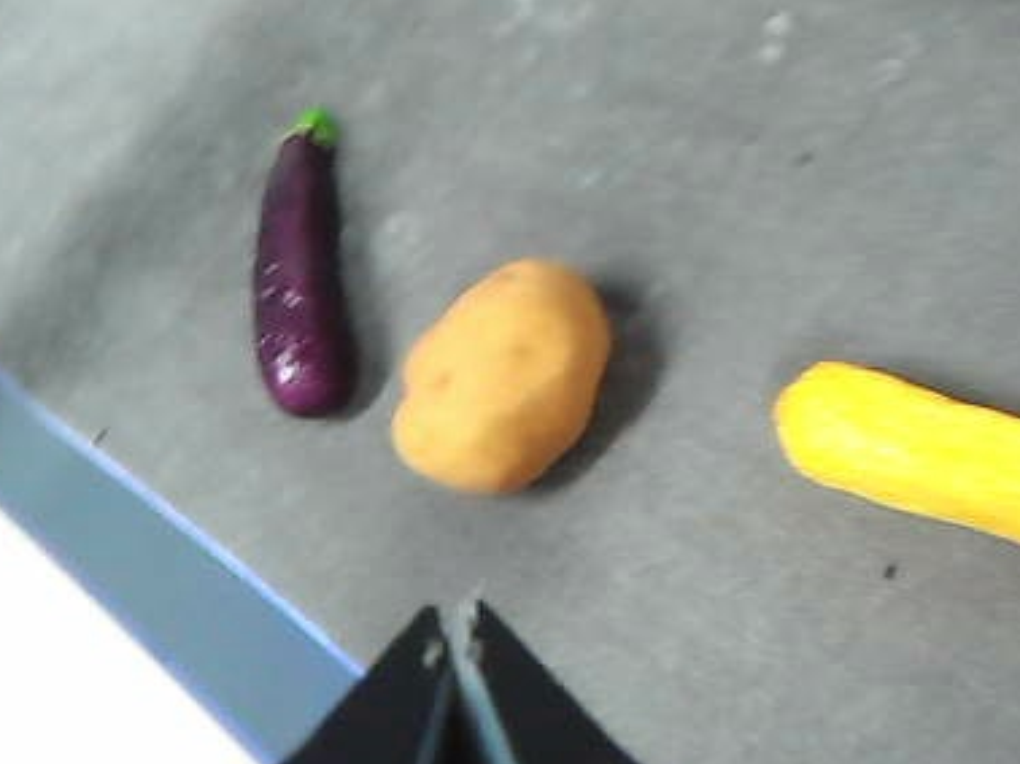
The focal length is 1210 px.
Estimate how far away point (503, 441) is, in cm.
41.1
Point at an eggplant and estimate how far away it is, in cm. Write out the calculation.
Location: (306, 349)
Edges: (255, 267), (338, 260)
Apparent span = sqrt((338 - 255)**2 + (267 - 260)**2) = 83 px
Real span ~ 3.6 cm
Depth = focal length * real span / apparent span = 1210 * 3.6 / 83 = 52.5 cm
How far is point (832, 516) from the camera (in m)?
0.40
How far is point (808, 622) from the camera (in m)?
0.39
